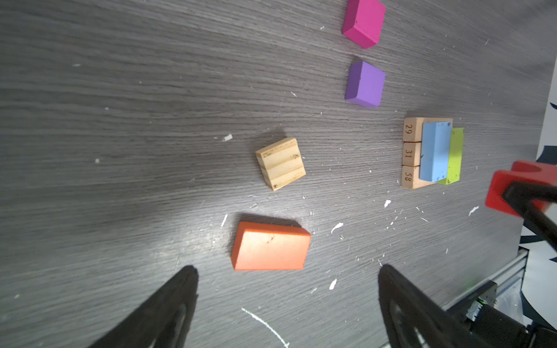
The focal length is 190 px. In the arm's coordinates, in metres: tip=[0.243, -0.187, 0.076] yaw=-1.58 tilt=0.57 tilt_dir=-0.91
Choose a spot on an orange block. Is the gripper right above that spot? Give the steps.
Orange block: at (271, 246)
Spot straight below the gripper: (250, 232)
Error right in the image ≈ 0.016 m
Error up in the image ≈ -0.015 m
Image right, in the arm's axes = (cos(yaw), sin(yaw)) = (cos(-1.58), sin(-1.58)) = (-0.009, -1.000)
Image up, in the arm's axes = (-sin(yaw), cos(yaw)) = (1.000, -0.009)
Move = error right · image right + error up · image up = 0.016 · (-0.009, -1.000) + (-0.015) · (1.000, -0.009) = (-0.015, -0.016) m
Goal = tip + move = (0.243, -0.187) + (-0.015, -0.016) = (0.228, -0.203) m
Length of the move = √((-0.015)² + (-0.016)²) = 0.022 m
Lined up (within 0.02 m)? 0.022 ≥ 0.02, so no
